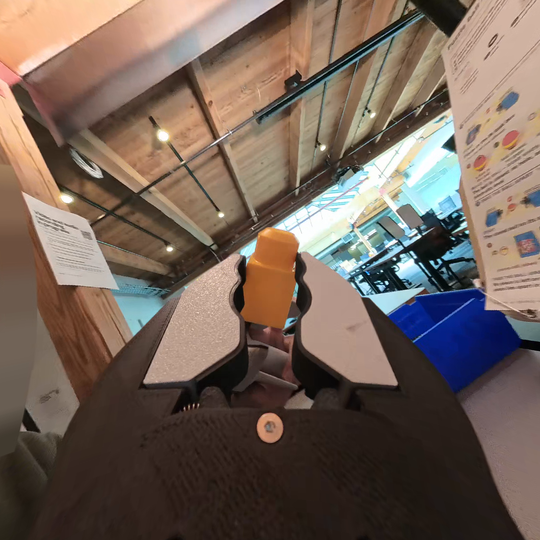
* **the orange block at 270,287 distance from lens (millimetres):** 135
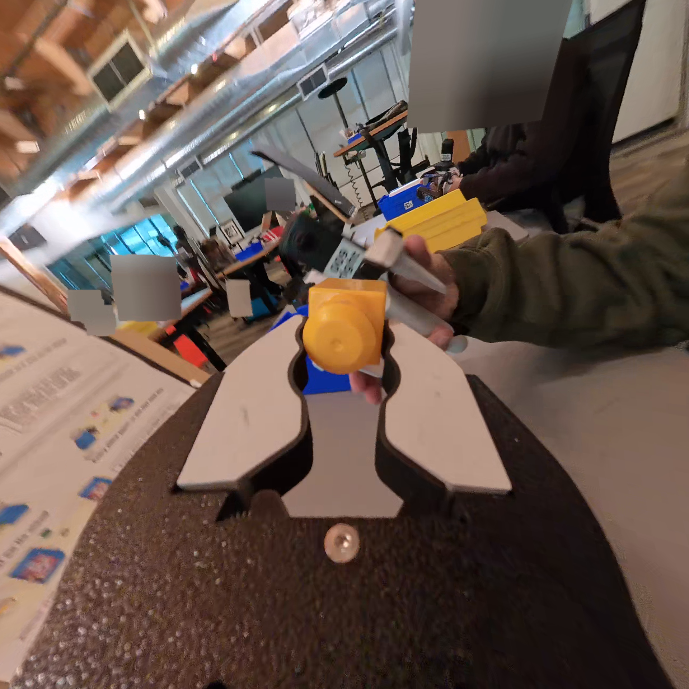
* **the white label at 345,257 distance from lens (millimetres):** 290
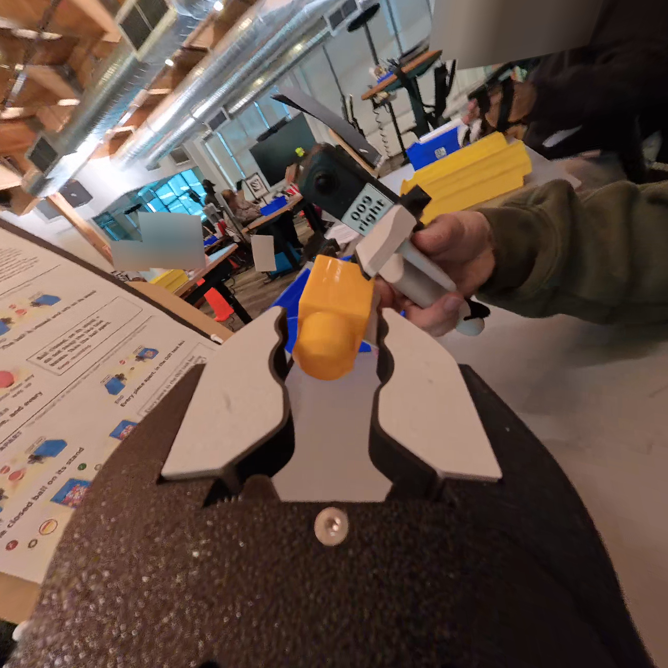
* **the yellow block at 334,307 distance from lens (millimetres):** 124
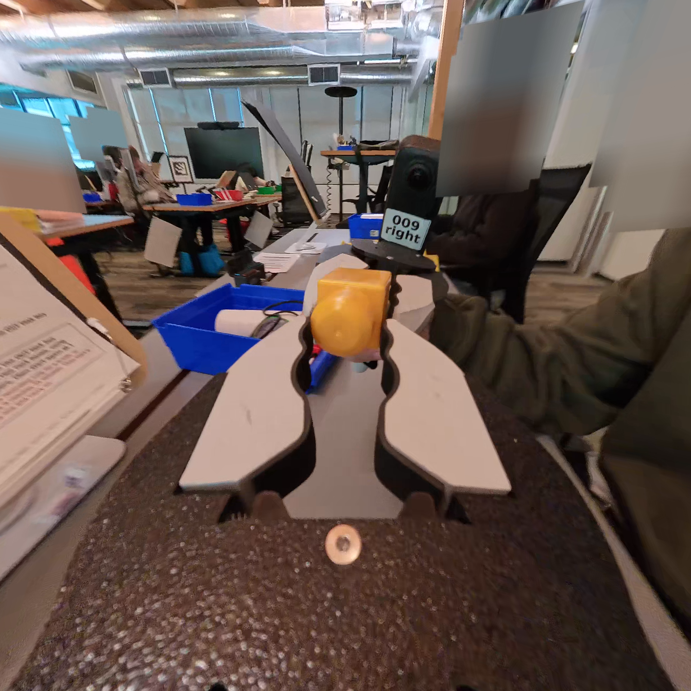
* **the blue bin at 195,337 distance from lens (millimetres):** 474
